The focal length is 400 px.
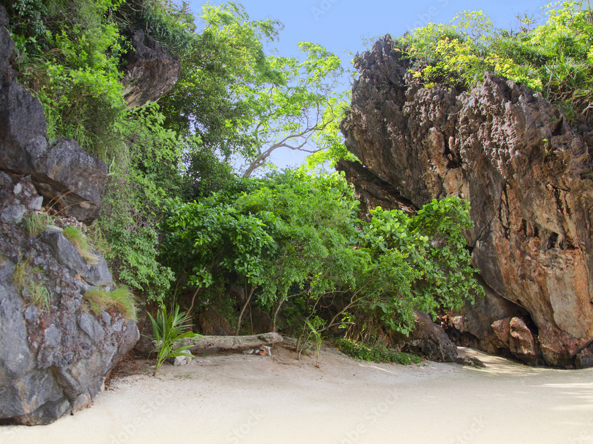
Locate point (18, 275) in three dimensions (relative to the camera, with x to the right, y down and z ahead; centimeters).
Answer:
(-315, 60, 446)

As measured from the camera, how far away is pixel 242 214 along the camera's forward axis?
7306mm

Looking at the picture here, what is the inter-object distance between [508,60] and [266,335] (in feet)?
31.7

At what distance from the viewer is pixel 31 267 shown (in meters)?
4.63

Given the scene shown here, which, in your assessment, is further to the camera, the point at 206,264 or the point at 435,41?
the point at 435,41

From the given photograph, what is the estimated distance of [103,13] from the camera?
7.10 meters

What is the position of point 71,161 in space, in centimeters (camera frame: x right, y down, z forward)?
(-303, -82, 534)

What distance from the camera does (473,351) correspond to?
12701mm

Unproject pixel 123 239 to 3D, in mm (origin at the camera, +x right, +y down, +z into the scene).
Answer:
(-2783, 275, 6395)

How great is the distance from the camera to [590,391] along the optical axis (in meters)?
6.72

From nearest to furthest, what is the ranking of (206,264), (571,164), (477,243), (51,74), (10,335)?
(10,335) < (51,74) < (206,264) < (571,164) < (477,243)

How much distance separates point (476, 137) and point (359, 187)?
4.54 m

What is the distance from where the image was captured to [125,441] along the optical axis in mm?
3936

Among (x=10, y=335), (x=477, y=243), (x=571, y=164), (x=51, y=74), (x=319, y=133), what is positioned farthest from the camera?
(x=319, y=133)

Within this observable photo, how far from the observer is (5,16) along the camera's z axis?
559cm

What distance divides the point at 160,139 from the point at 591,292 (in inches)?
432

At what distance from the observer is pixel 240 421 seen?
4.63 meters

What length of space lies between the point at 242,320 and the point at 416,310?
4.31m

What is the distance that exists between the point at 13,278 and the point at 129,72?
16.7 feet

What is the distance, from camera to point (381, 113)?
13.1 metres

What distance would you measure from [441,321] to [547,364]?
10.3 feet

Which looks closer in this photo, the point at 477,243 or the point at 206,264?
the point at 206,264
